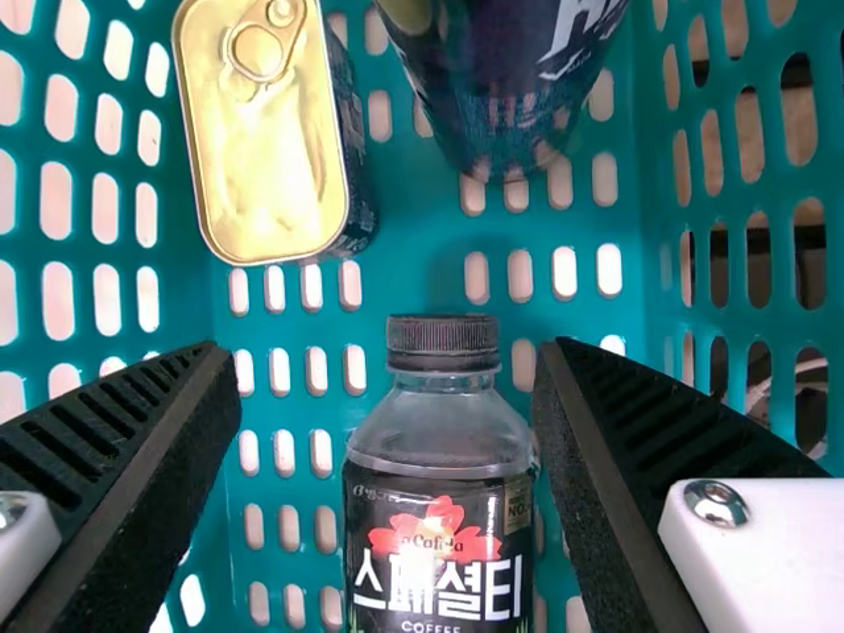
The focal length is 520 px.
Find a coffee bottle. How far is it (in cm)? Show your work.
Location: (438, 462)
Edge pixels: (343, 474), (534, 474)
Apparent size = 534 - 343 = 191 px
Physical size ≈ 6.1 cm
Distance = focal length · physical size / apparent size = 520 · 6.1 / 191 = 16.6 cm
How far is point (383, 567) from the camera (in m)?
0.15
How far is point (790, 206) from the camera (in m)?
0.12
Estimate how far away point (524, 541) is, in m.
0.16
